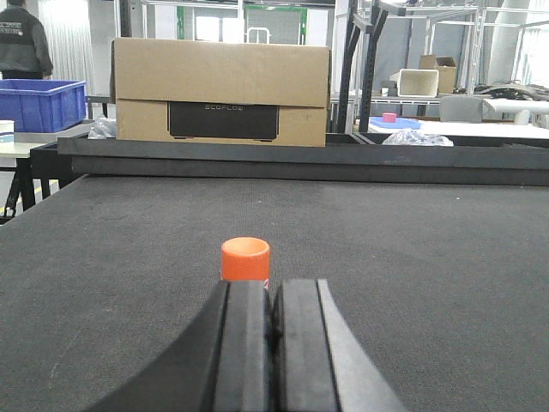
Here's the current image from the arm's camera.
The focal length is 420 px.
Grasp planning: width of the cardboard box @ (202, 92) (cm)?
Approximately 20.5 cm

